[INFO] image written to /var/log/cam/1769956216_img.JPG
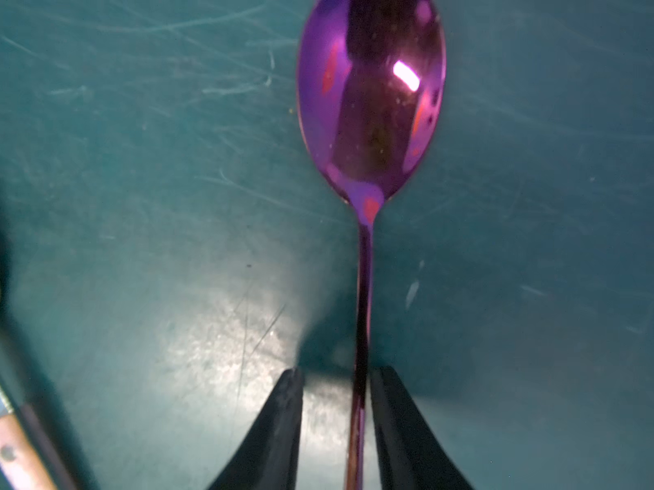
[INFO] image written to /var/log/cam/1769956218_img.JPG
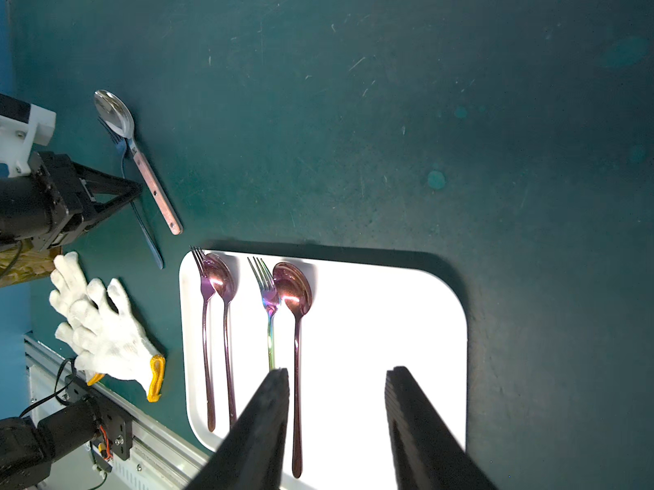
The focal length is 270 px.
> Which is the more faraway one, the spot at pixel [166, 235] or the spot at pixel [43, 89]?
the spot at pixel [43, 89]
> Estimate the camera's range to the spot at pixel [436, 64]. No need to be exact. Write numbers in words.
one hundred ninety-six millimetres
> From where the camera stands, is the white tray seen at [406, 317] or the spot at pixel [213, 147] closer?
the white tray seen at [406, 317]
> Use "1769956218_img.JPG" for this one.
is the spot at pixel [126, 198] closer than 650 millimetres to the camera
yep
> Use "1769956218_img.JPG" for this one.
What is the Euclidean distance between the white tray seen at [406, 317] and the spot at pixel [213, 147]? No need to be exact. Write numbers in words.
two hundred sixty millimetres
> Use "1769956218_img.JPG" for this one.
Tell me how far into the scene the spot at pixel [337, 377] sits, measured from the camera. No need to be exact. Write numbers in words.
two hundred fifty-nine millimetres
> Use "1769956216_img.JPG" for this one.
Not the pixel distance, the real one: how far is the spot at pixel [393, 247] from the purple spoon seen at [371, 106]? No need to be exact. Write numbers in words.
forty-two millimetres
